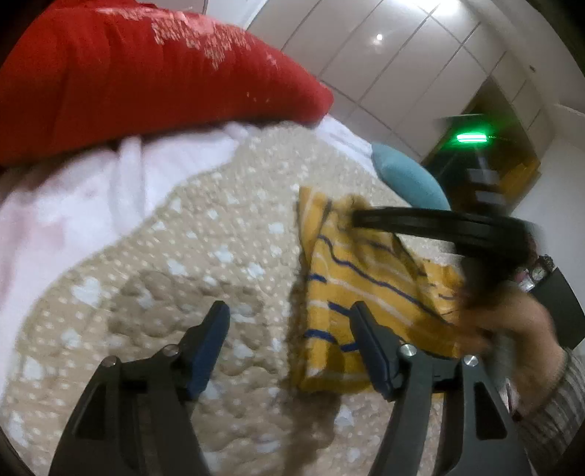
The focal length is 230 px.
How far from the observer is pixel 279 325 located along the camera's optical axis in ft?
0.485

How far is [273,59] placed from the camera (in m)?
0.292

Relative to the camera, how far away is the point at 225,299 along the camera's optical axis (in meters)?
0.138

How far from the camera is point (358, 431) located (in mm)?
109

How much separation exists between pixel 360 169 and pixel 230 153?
1.220 feet

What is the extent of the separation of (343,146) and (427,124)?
62.33 inches

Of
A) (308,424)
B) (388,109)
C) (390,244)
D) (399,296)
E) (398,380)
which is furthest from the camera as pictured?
(388,109)

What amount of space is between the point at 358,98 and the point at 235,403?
217.4 centimetres

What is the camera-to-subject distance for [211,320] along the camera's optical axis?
0.092 meters

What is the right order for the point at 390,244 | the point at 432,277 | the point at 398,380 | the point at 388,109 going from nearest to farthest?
the point at 398,380 → the point at 390,244 → the point at 432,277 → the point at 388,109

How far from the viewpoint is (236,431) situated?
0.079 m

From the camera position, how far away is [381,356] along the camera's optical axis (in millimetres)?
72

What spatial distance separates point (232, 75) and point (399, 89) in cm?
201.8

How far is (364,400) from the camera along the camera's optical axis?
0.133 metres

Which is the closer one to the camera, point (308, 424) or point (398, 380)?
point (398, 380)

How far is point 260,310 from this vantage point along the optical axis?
0.148 m

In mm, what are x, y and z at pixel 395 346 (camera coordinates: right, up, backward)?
(41, -43, -76)

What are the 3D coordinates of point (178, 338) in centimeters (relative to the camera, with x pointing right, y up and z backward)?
(-6.0, -5.3, -10.1)

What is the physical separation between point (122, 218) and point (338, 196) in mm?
323

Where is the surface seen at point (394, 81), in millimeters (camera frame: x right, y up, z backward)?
(910, 1396, -1523)

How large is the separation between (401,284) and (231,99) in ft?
1.023

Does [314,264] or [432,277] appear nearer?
[314,264]

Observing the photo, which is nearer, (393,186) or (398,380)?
(398,380)
